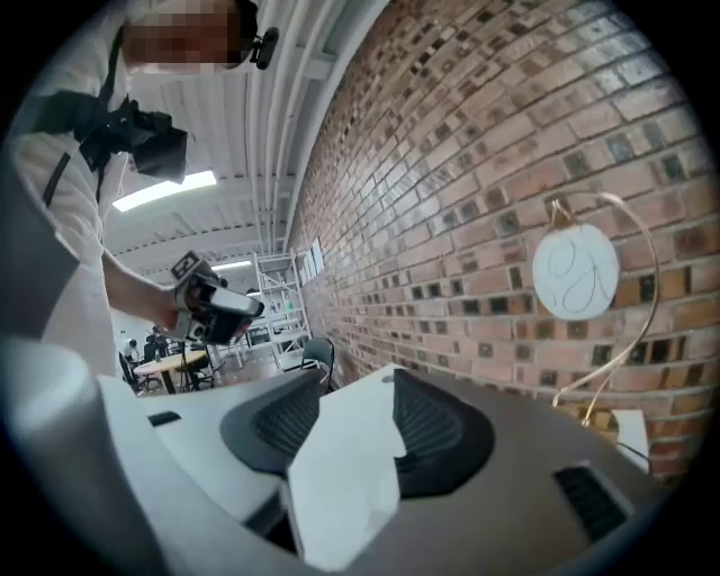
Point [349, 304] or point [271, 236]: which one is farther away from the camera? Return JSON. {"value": "point [271, 236]"}
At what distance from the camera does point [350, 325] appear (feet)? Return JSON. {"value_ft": 3.8}
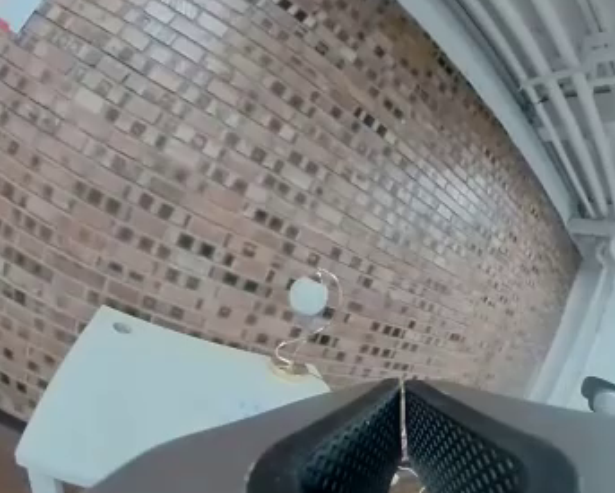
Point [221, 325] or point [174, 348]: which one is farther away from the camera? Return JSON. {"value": "point [221, 325]"}
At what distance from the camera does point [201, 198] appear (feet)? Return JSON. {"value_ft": 3.1}
